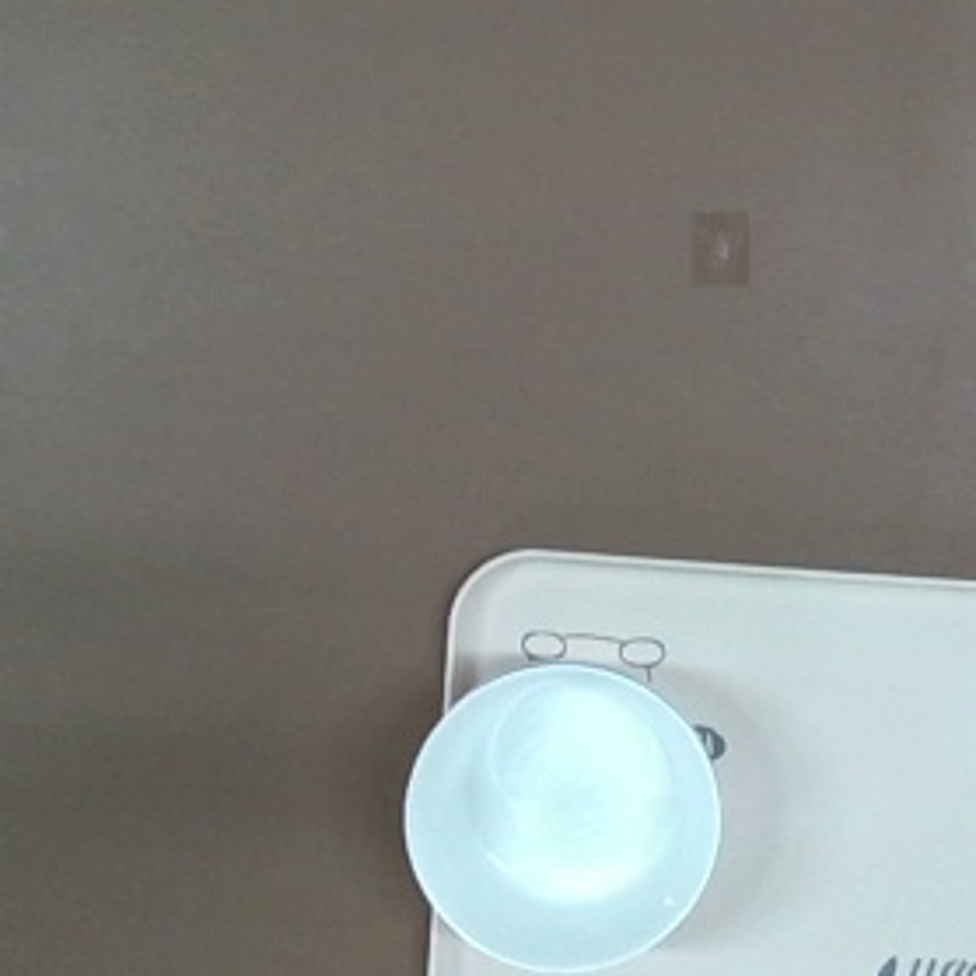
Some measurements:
Checking: how far is the tray from my camera right now?
a: 90cm
b: 140cm
c: 219cm
d: 57cm
-> d: 57cm
What's the length of the vector from the bowl at pixel [564, 816] to the tray at pixel [960, 795]?
a: 17cm
b: 32cm
c: 4cm
d: 9cm
-> a: 17cm
To grasp the bowl, what opening width is needed?
a: 12cm
b: 8cm
-> a: 12cm
